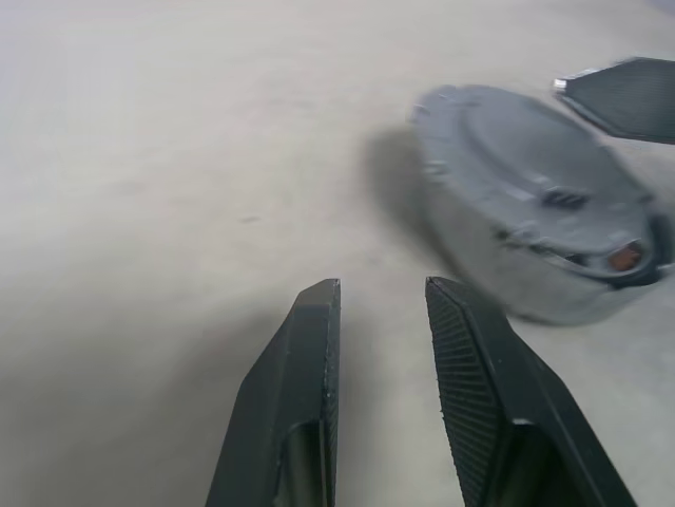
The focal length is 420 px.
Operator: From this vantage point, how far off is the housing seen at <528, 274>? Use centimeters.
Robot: 12.4cm
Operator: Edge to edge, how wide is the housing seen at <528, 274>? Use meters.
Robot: 0.101m
